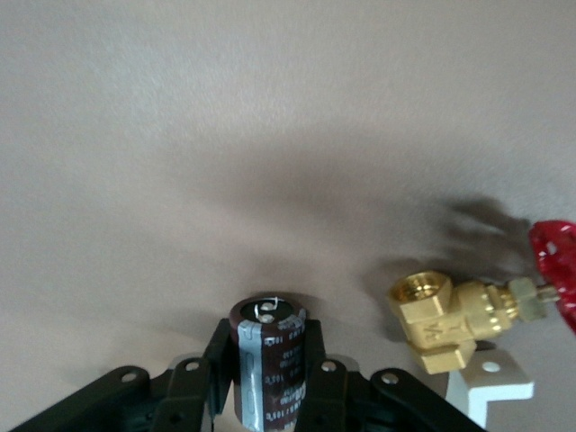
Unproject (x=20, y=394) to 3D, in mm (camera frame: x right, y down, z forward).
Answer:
(-139, 90, 178)

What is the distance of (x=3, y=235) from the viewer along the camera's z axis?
160mm

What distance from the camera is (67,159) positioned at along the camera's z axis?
151mm

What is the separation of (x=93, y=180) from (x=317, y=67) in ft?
0.353

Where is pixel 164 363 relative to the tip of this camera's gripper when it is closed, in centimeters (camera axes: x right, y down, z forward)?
(-5.2, 0.8, 0.6)

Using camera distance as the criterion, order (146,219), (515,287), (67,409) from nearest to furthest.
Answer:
(67,409)
(515,287)
(146,219)

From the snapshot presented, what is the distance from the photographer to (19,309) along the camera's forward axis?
6.60 inches

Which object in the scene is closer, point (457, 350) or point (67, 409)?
point (67, 409)

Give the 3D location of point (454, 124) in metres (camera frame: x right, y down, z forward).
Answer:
(0.066, -0.038, 0.140)

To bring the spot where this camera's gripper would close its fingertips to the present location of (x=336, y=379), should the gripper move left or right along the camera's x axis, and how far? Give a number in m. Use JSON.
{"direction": "right", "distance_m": 0.025}

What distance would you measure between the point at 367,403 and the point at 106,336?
129mm

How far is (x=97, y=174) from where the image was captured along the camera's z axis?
0.152 metres

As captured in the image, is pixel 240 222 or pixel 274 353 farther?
pixel 240 222

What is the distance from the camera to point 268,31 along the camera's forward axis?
0.447 feet

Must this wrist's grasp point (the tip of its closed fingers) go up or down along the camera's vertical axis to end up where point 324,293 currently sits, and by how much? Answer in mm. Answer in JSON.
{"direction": "up", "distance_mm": 29}

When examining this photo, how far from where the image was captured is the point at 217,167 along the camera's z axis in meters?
0.149

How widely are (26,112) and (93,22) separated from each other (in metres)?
0.048

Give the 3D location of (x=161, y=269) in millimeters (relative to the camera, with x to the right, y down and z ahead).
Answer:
(-59, 23, 160)

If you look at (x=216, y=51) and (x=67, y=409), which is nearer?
(x=67, y=409)

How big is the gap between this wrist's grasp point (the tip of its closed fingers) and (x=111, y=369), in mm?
81

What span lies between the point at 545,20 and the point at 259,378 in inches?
6.83

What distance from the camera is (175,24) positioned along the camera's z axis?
137 mm

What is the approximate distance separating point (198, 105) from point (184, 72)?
1.4 centimetres

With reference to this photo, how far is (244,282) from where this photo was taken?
0.159m

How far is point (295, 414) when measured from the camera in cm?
14.1

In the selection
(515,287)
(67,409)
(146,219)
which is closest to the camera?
(67,409)
